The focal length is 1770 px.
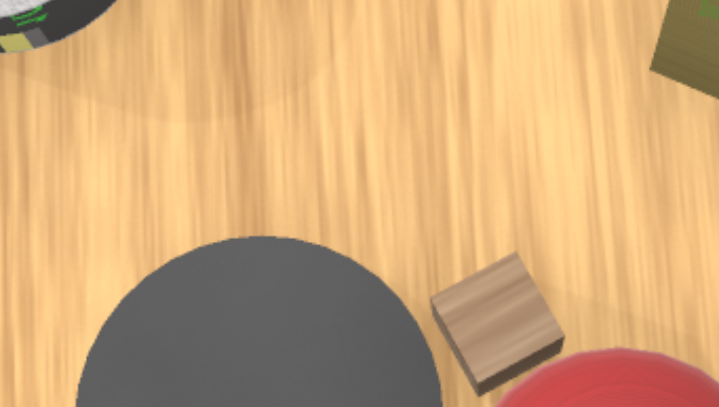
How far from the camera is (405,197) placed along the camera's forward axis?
1.563ft

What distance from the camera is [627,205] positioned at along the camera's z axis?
472 mm

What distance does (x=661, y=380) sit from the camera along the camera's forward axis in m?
0.40

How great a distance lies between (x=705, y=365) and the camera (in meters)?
0.46
